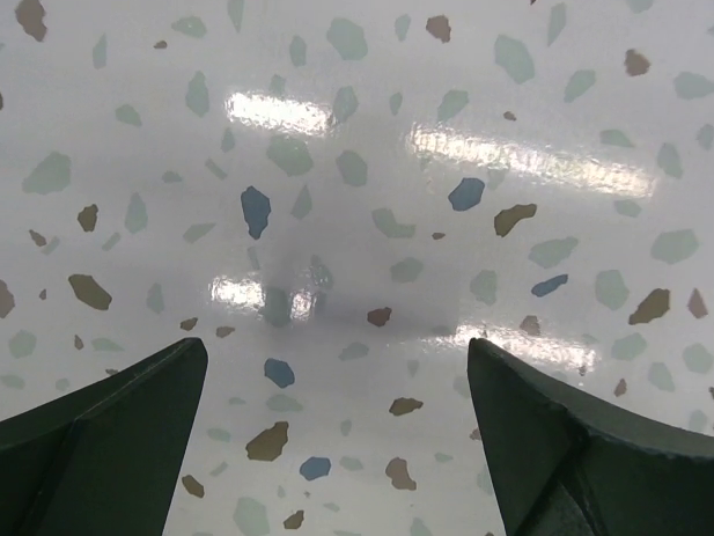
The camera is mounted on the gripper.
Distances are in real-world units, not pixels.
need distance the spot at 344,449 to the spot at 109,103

18.3 centimeters

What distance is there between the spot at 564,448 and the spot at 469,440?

13.8 centimeters

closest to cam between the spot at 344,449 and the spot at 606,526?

The spot at 606,526

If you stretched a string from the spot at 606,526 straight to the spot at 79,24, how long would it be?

23.2 centimeters

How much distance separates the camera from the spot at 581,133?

18.1 centimeters

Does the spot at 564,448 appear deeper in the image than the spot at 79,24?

No

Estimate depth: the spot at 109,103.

18.6 centimeters

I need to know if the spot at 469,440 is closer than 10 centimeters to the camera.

No

